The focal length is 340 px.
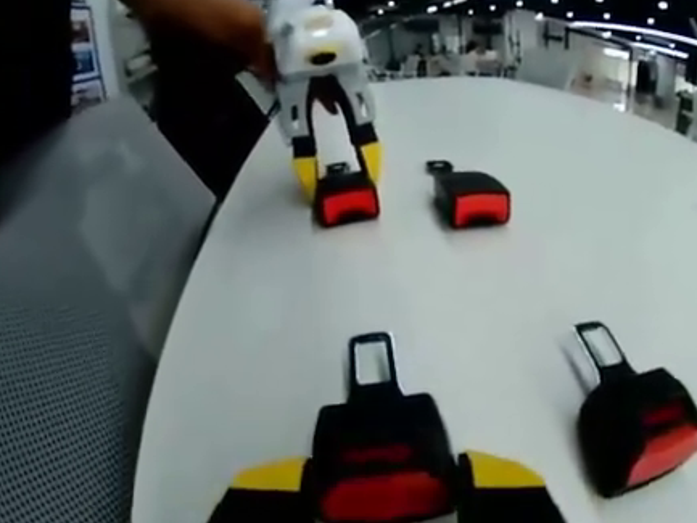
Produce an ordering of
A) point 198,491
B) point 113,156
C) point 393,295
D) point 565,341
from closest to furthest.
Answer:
point 198,491 → point 565,341 → point 393,295 → point 113,156

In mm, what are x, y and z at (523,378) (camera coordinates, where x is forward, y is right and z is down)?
(138, 83, 54)

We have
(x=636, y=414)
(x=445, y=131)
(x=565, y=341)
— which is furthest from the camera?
(x=445, y=131)

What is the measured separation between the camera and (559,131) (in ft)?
1.673

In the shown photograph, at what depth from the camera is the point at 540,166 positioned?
1.166ft

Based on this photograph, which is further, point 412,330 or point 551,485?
point 412,330

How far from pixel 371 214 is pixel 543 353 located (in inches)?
6.91

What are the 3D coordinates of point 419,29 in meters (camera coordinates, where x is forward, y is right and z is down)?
(4.912, 1.112, -4.146)

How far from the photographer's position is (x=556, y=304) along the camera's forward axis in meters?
0.173

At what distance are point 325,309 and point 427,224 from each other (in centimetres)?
11.5

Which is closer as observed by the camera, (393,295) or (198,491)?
(198,491)

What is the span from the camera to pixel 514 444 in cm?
11.3

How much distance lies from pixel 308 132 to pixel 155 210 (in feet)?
0.548

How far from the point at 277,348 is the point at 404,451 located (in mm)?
101

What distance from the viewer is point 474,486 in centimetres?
7.3

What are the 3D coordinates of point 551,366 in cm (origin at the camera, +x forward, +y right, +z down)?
(14.1, 10.0, 4.9)

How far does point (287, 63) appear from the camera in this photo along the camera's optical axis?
259 millimetres

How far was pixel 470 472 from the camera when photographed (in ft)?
0.272

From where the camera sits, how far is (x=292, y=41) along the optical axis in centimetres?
24.0

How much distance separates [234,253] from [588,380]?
0.886ft

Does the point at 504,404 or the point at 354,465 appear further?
the point at 504,404

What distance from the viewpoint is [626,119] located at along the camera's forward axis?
69.0 cm

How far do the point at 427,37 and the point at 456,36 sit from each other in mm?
506
